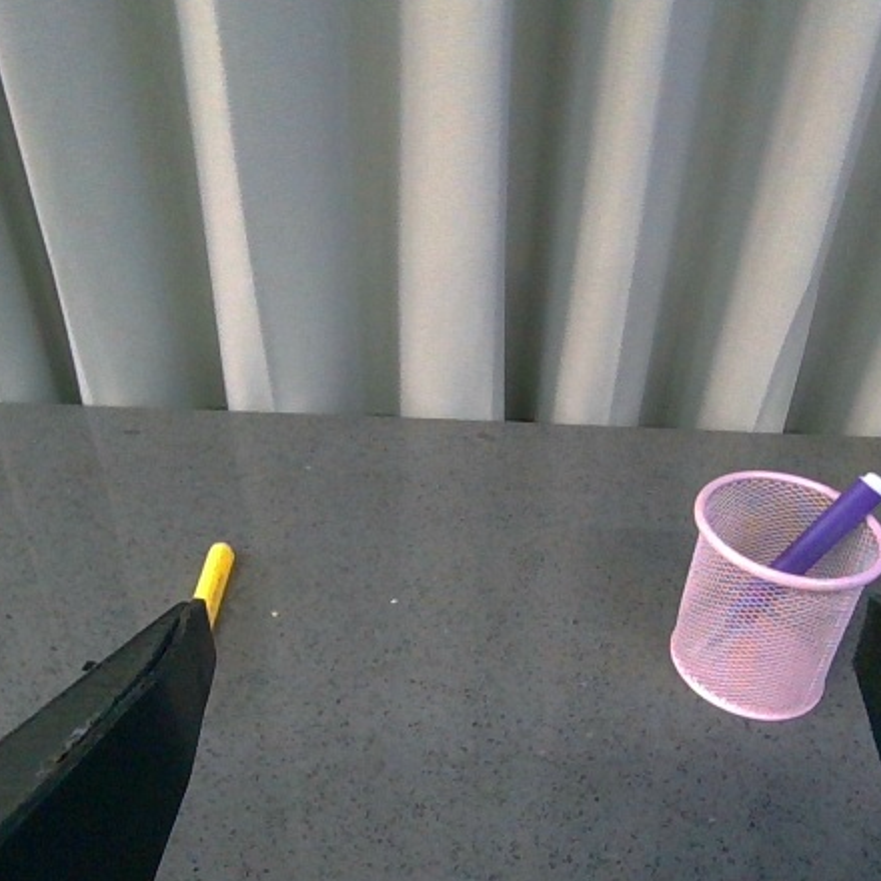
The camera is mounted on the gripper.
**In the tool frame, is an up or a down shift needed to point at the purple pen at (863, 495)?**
down

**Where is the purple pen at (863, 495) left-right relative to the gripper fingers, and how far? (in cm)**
right by 18.9cm

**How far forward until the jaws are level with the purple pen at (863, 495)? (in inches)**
9.6in

